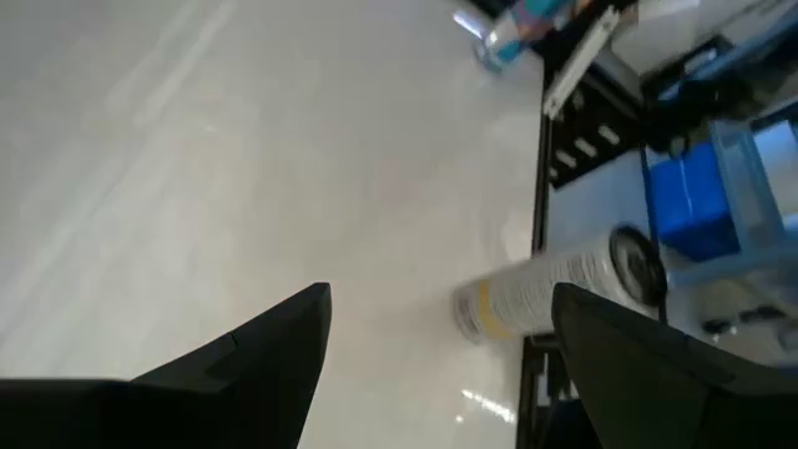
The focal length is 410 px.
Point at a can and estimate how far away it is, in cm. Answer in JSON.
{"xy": [611, 266], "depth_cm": 23.8}
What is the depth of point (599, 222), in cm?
200.3
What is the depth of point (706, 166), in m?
2.230
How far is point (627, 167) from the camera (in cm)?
239.0
